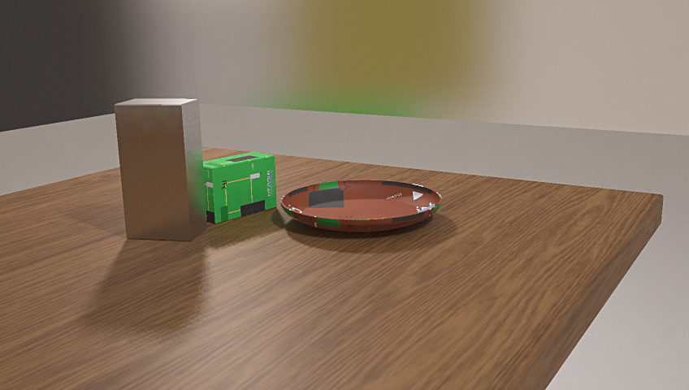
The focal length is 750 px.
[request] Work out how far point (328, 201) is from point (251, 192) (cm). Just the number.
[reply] 7.1
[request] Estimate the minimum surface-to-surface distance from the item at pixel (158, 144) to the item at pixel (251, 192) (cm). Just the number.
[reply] 1.4
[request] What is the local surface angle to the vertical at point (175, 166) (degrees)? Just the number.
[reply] 0
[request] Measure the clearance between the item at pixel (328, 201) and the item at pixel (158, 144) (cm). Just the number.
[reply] 6.1
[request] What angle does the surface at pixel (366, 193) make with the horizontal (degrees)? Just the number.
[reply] 28
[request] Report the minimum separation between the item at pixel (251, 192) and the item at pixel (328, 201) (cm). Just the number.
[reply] 1.7
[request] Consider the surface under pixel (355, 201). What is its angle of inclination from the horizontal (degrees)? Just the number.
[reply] 2
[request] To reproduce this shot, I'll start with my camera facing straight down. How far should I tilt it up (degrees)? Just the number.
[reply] 76
